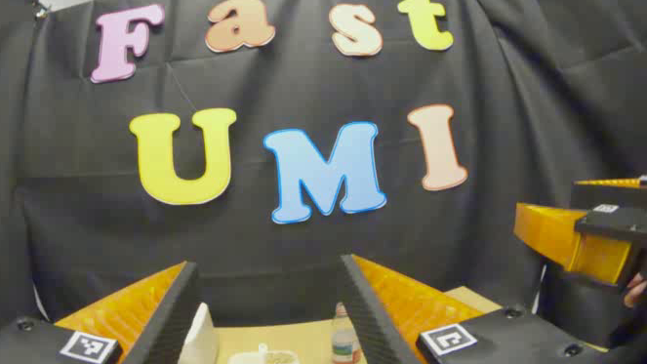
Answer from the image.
- If you measured straight from the small bottle at <345, 343> to the white rice cooker at <195, 348> with a ruler, what would you get? Answer in a sentence.
- As the crow flies, the small bottle at <345, 343> to the white rice cooker at <195, 348> is 34.1 centimetres.
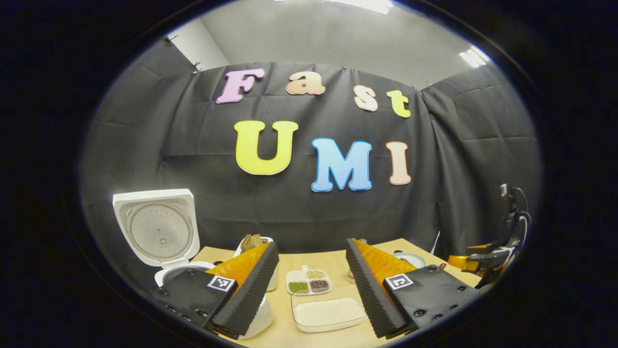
- If you measured straight from the surface at <257, 191> to the surface at <313, 116> with a ruler, what would you get? Answer in a sentence.
- As the crow flies, the surface at <257, 191> to the surface at <313, 116> is 61.0 centimetres.
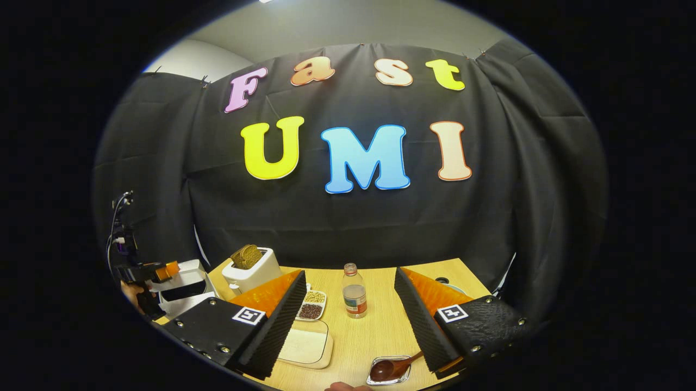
- If you measured straight from the white toaster at <252, 273> to the bottle at <354, 298> with a ruler, what would you get? Answer in a sentence.
- As the crow flies, the white toaster at <252, 273> to the bottle at <354, 298> is 32.3 centimetres.
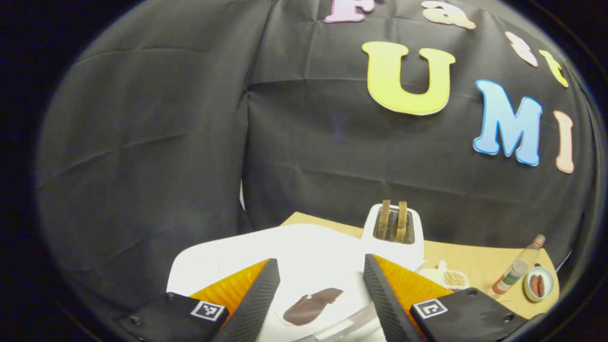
- If you measured straight from the surface at <471, 159> to the toaster at <393, 235> with a ruler, what would you get? Answer in a sentence.
- As the crow flies, the surface at <471, 159> to the toaster at <393, 235> is 49.7 centimetres.
